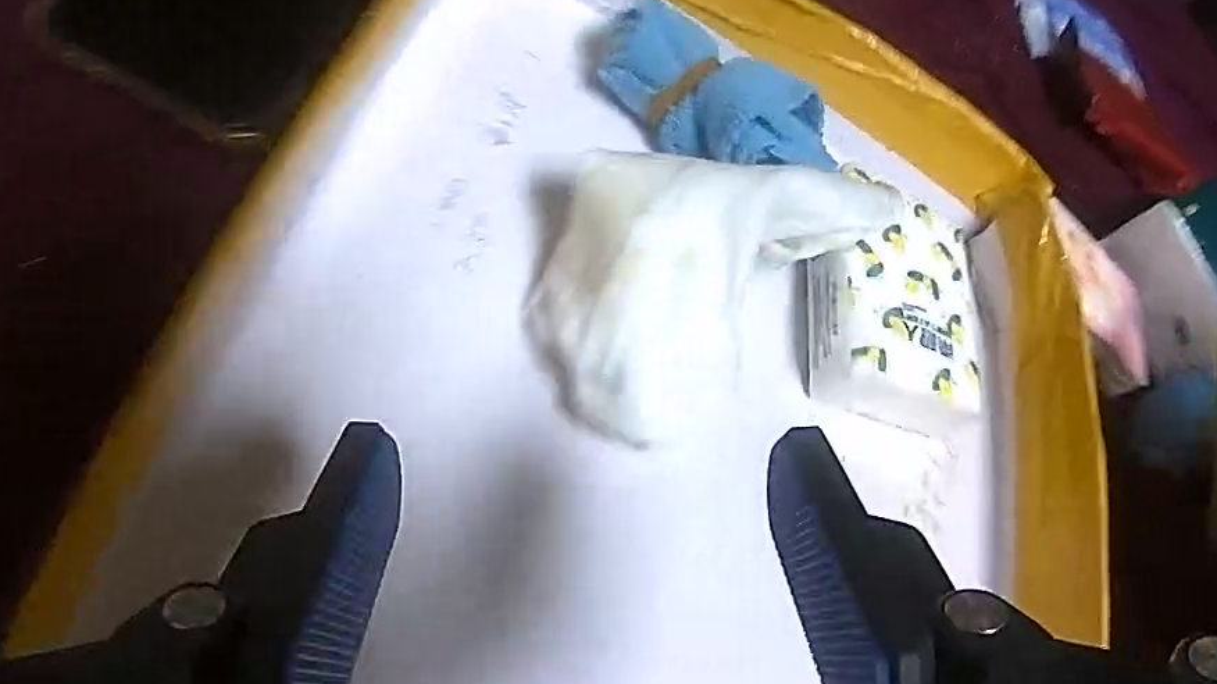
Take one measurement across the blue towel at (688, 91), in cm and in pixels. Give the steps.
Real size ≈ 7.4 cm
Opposite edges: (600, 40), (819, 167)
Size in pixels = √((819 - 600)² + (167 - 40)²) = 253 px
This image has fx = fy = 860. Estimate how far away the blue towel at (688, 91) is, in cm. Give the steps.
Depth = focal length · real size / size in pixels = 860 · 7.4 / 253 = 25.2 cm
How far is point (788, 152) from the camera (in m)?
0.230
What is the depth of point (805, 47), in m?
0.280
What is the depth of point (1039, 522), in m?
0.221
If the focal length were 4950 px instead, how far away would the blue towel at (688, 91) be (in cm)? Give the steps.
Depth = focal length · real size / size in pixels = 4950 · 7.4 / 253 = 144.8 cm
